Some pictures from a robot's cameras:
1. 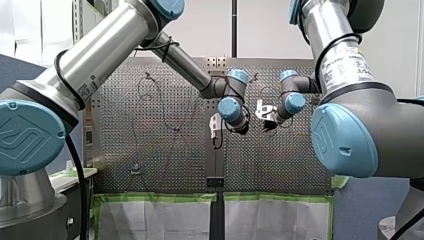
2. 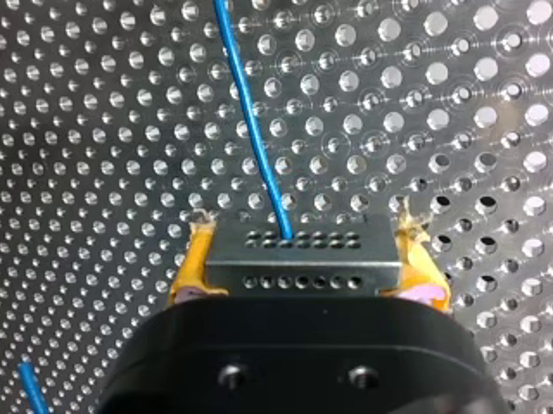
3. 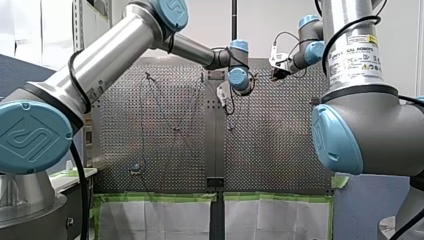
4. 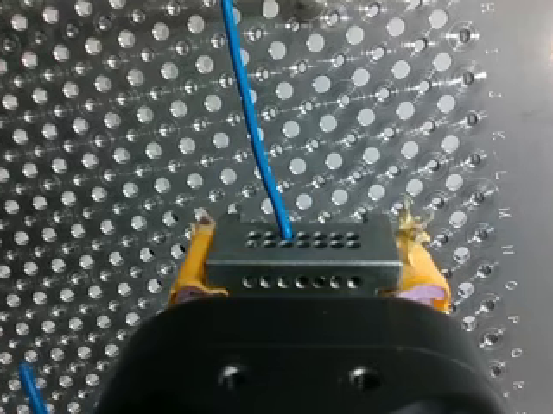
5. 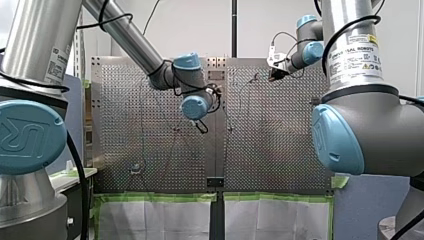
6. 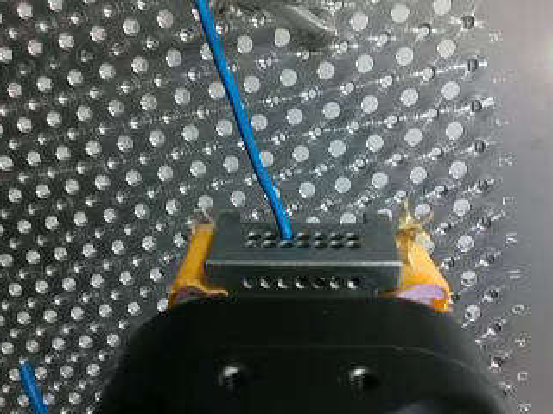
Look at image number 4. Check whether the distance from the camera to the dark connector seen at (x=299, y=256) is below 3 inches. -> no
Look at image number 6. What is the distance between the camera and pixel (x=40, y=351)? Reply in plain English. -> Pixel (x=40, y=351) has a depth from the camera of 13.9 inches.
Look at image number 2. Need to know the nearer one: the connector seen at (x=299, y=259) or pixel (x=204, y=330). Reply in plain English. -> Comparing the connector seen at (x=299, y=259) and pixel (x=204, y=330), the smaller distance from the camera belongs to pixel (x=204, y=330).
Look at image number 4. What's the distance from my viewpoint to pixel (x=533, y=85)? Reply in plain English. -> The distance from the camera to pixel (x=533, y=85) is 9.8 inches.
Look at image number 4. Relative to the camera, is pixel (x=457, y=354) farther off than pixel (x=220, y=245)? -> no
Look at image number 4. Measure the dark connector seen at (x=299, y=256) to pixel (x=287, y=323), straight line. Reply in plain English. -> As the crow flies, the dark connector seen at (x=299, y=256) to pixel (x=287, y=323) is 1.5 inches.
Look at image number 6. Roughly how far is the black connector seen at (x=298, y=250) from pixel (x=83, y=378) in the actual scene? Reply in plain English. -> The vector from the black connector seen at (x=298, y=250) to pixel (x=83, y=378) has a length of 11.4 inches.
